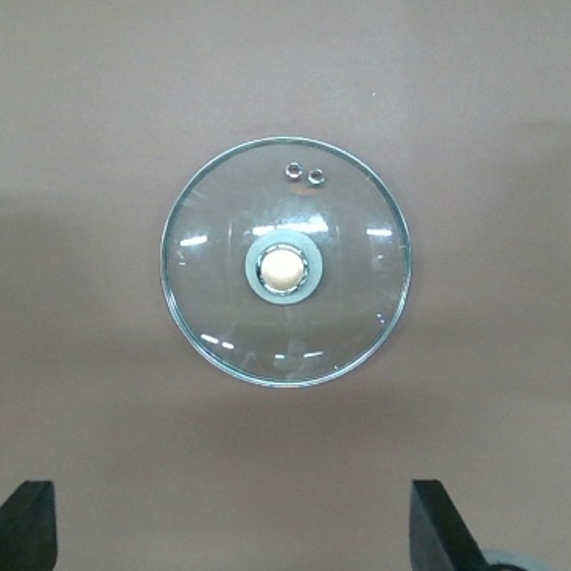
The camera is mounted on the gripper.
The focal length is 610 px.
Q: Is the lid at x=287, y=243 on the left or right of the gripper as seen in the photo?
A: Right.
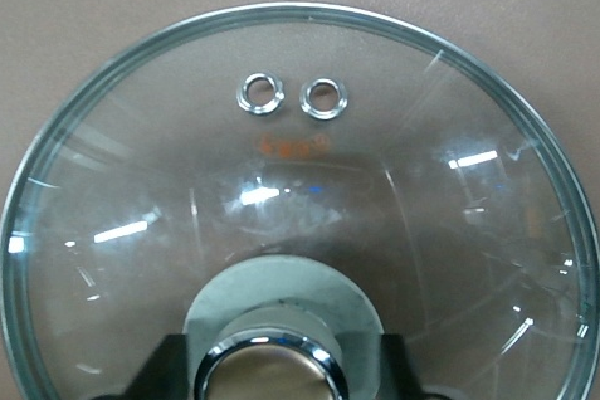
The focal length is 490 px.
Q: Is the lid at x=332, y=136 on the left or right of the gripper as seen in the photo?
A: Right.
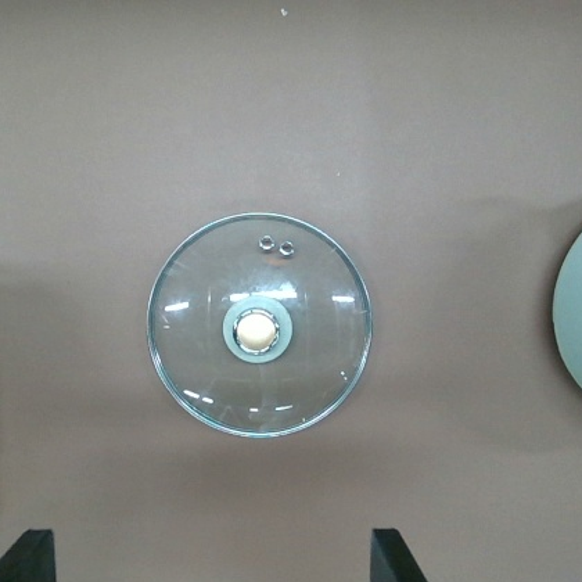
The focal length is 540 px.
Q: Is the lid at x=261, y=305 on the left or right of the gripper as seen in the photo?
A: Right.
